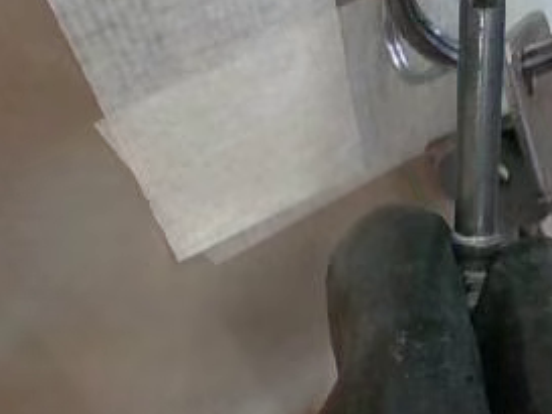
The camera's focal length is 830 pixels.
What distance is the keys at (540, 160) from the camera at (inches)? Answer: Roughly 4.7 in.
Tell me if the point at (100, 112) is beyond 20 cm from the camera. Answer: Nope.
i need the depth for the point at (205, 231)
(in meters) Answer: Roughly 0.131 m.
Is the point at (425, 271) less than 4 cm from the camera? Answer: Nope.
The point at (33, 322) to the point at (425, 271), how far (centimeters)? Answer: Roughly 6.3 cm.
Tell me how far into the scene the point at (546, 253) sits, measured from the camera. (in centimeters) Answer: Roughly 9.2 cm.
